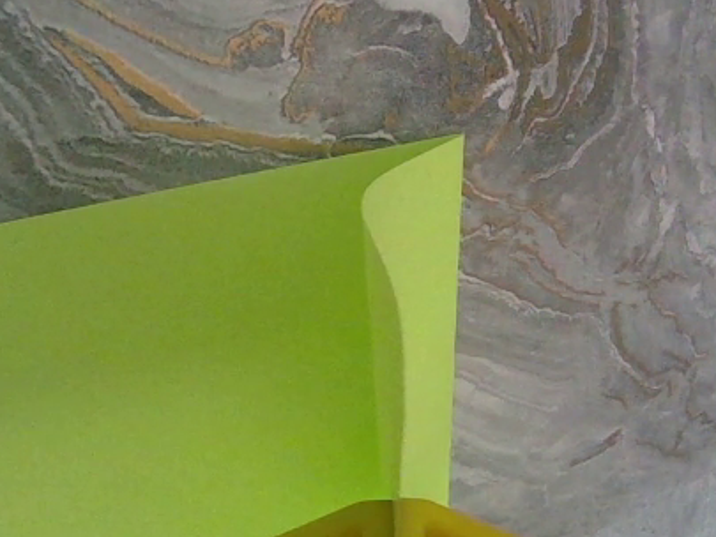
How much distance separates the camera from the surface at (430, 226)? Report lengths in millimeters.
131 mm
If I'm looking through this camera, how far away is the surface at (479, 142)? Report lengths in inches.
5.3 in
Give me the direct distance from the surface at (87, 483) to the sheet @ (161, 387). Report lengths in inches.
0.7 in
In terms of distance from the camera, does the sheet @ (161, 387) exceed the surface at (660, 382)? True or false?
false
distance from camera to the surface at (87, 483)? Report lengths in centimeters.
10.5 cm
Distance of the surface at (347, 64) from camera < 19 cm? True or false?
true
